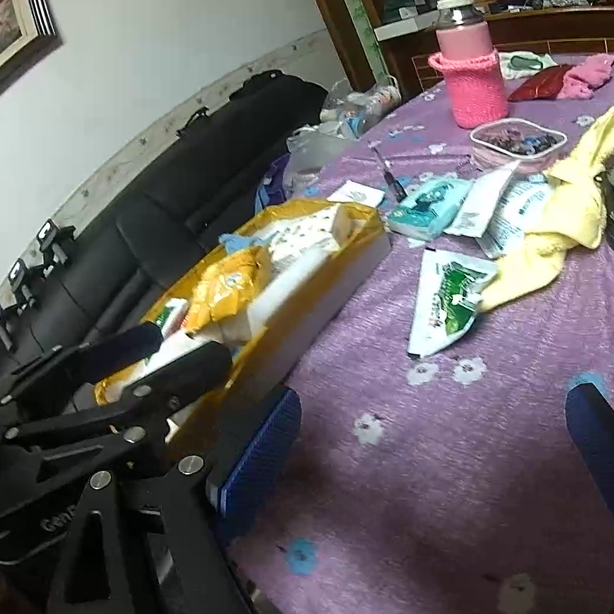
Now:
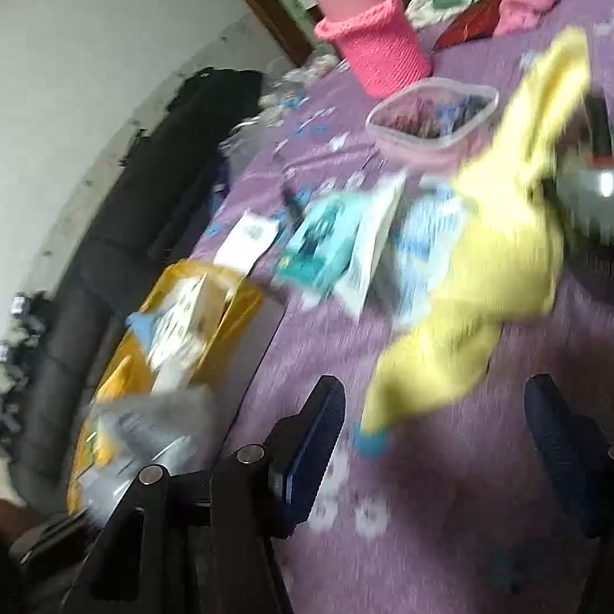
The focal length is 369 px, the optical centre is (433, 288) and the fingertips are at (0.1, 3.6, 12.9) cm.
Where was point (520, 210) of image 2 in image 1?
[585, 183]
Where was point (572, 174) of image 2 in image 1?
out of view
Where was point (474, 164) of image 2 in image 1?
[560, 162]
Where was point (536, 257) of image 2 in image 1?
[594, 211]
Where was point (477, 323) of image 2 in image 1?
[554, 250]
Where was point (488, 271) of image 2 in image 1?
[566, 210]
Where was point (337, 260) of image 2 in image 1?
[445, 217]
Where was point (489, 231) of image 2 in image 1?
[568, 191]
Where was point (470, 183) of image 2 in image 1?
[558, 171]
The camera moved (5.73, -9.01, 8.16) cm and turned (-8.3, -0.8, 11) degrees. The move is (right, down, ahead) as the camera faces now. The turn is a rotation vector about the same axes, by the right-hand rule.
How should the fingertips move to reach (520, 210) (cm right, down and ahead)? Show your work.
In image 1: (585, 183)
Lens distortion: too large to triangulate
Depth: about 12.5 cm
Right of the camera = (x - centre x) * depth / focal length = (520 - 433) * 12.5 / 369 = 2.9 cm
Down from the camera = (y - centre y) * depth / focal length = (210 - 288) * 12.5 / 369 = -2.6 cm
From the fingertips = (right, down, depth) - fingertips = (2.9, -2.6, 12.5) - (0.1, 3.6, 12.9) = (2.8, -6.2, -0.4) cm
Between the fingers? no
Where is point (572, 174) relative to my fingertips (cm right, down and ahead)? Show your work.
In image 1: out of view, so can't triangulate
Depth: about 11.5 cm
Right of the camera: about 4.7 cm
Down from the camera: about -3.8 cm
From the fingertips = (right, down, depth) - fingertips = (4.7, -3.8, 11.5) - (0.1, 3.6, 12.9) = (4.6, -7.4, -1.4) cm
Between the fingers? no
